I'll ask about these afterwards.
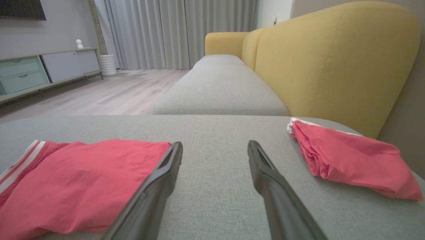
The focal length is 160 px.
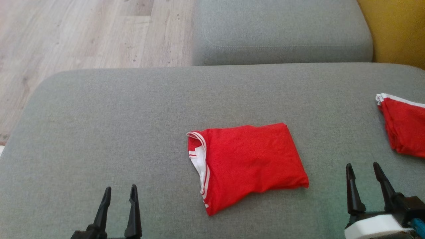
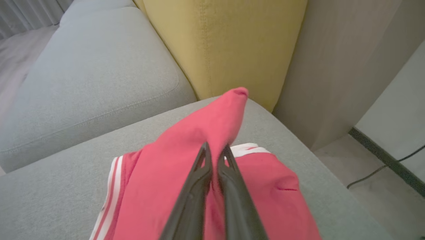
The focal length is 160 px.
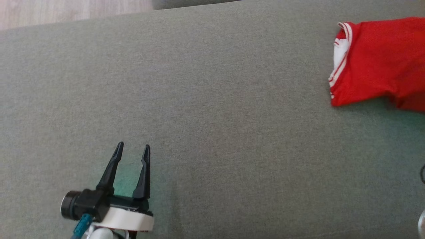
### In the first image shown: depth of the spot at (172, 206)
approximately 0.203 m

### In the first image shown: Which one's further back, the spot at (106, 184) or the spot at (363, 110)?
the spot at (363, 110)

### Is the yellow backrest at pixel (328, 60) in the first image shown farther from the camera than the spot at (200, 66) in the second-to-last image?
yep

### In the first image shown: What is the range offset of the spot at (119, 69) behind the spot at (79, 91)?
approximately 1.408 m

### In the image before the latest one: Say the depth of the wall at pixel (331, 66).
approximately 0.432 m

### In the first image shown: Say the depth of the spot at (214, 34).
approximately 2.506 m

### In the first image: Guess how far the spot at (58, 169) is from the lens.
approximately 0.203 m

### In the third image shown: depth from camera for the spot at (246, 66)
approximately 0.433 m

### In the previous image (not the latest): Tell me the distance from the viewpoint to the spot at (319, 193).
approximately 0.223 m

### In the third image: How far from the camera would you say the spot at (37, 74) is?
approximately 0.574 m

